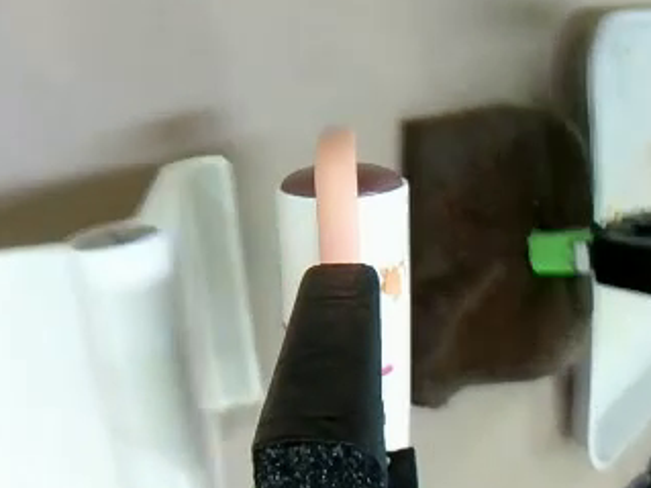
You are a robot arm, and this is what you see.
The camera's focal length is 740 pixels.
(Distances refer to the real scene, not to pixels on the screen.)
Input: What's the as-the-crow-flies distance from point (443, 197) to point (380, 139)? Reply in plain English.
Output: ~5.1 cm
Input: What's the range from the camera to point (70, 309)? Reply in plain English.
Output: Looks like 19.3 cm.
Input: What's the camera's distance to point (354, 366)? Reply in plain English.
Output: I'd say 12.3 cm.
Input: how far away is point (103, 172) from the camera in this shot
Reply in plain English.
Output: I'd say 26.2 cm.
Input: is point (380, 139) closer than 17 cm to the camera
Output: No
Input: Quick sanity check: point (156, 272) more than 9 cm out from the camera?
Output: Yes
